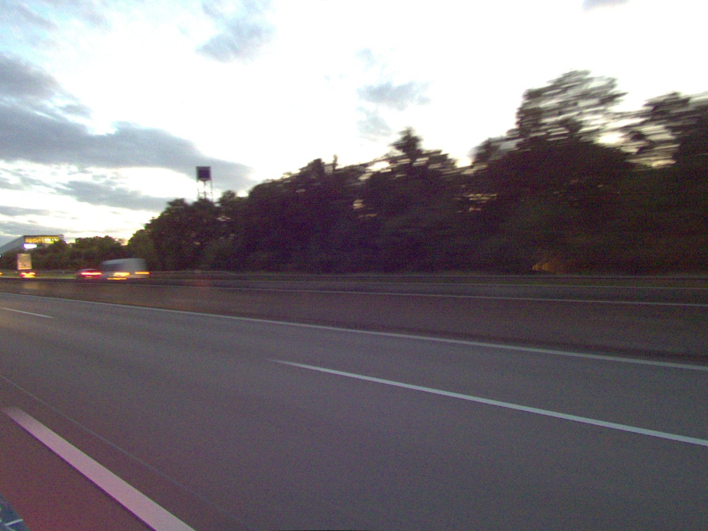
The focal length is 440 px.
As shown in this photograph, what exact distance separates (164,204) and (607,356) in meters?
69.3

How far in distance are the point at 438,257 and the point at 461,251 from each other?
2000mm

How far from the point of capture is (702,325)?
7.26 meters

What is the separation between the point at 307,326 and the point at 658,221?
2690 centimetres

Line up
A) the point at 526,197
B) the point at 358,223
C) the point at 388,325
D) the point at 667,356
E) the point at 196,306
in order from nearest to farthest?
the point at 667,356 → the point at 388,325 → the point at 196,306 → the point at 526,197 → the point at 358,223

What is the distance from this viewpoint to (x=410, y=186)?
136ft

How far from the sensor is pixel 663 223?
28396 millimetres

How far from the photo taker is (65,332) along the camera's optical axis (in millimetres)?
10886

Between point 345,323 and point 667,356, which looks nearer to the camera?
point 667,356

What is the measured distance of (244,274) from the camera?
5165cm

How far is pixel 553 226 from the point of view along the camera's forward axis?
108 feet

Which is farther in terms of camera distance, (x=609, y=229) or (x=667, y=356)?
(x=609, y=229)

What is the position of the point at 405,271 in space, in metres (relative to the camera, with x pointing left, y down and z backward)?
(-4.44, 0.48, -38.46)

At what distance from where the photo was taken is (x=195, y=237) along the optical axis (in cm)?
6573

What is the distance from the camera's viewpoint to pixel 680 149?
30445 mm

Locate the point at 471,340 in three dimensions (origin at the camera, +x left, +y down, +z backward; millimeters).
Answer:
(-2374, 1484, -9188)

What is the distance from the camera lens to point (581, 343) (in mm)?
8100

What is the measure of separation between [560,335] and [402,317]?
3.45 metres

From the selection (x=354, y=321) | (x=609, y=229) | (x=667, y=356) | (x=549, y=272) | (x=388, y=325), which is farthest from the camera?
(x=609, y=229)

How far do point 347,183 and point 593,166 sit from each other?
2366 centimetres

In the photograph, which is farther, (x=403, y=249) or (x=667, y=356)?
(x=403, y=249)

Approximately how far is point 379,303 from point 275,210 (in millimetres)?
41981

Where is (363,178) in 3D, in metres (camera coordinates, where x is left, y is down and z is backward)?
(-0.94, -8.61, -44.86)
